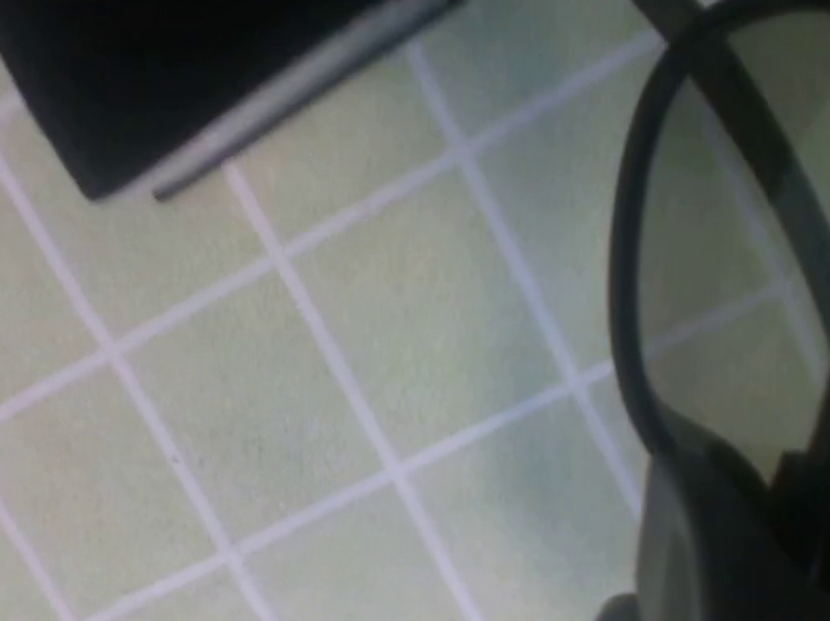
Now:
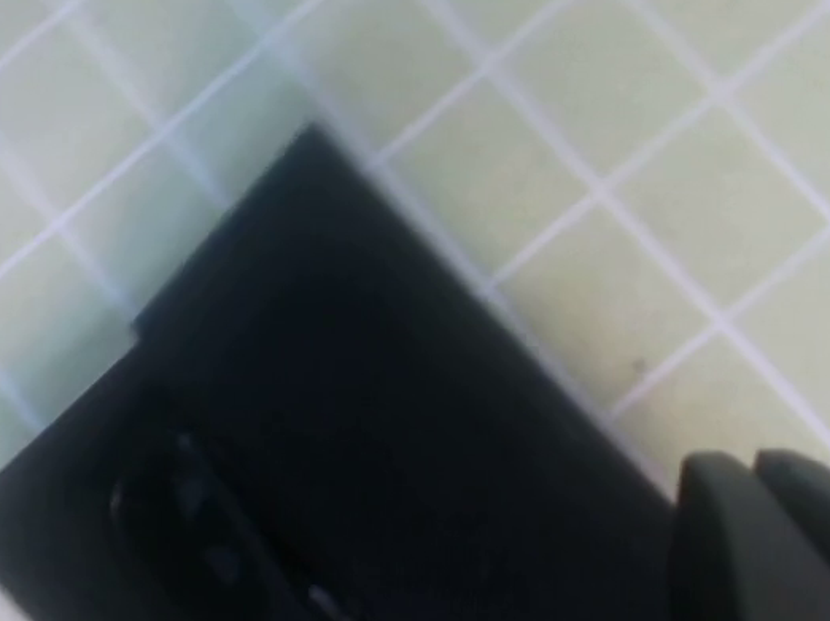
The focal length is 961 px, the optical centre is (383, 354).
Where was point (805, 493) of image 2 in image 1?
on the gripper
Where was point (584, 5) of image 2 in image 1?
out of view
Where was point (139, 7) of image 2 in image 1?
out of view
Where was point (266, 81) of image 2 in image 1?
out of view
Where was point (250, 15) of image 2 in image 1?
out of view
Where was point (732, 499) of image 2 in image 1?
on the gripper
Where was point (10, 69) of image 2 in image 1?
out of view
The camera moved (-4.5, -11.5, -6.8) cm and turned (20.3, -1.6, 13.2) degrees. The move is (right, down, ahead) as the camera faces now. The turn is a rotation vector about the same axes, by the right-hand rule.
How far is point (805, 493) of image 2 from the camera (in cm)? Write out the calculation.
Match in image 1: it moves with the camera, so can't triangulate
Depth by eye ≈ 10.1 cm
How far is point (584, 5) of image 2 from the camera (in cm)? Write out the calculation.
Match in image 1: out of view, so can't triangulate
Depth by eye ≈ 28.7 cm
